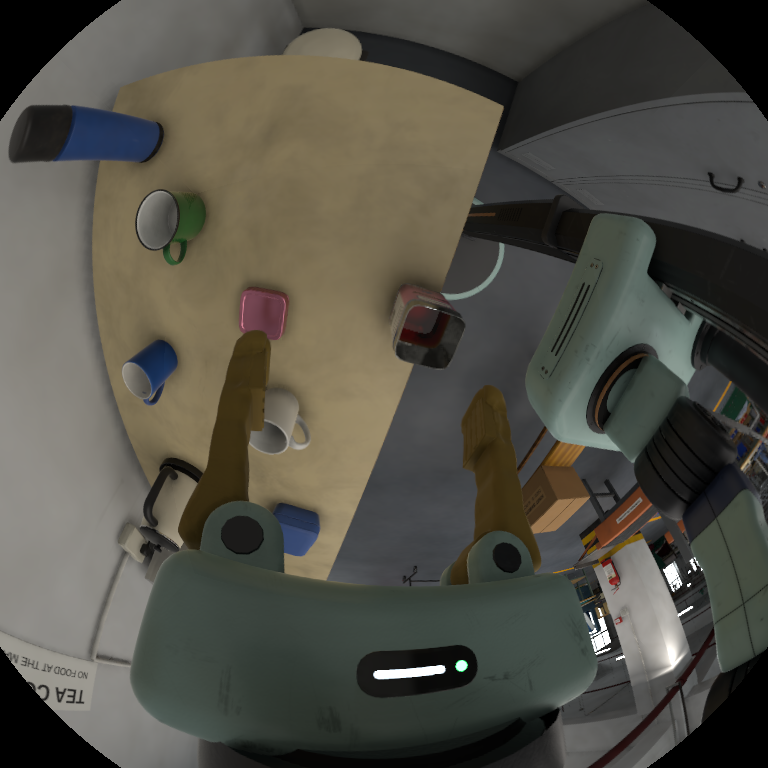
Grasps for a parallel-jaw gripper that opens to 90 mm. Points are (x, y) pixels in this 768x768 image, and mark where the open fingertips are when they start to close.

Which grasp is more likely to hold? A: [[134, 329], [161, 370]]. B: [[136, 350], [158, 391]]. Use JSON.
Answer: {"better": "B", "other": "finger_hits_object"}

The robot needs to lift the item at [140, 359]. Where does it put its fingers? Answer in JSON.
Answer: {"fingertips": [[132, 352], [159, 390]]}

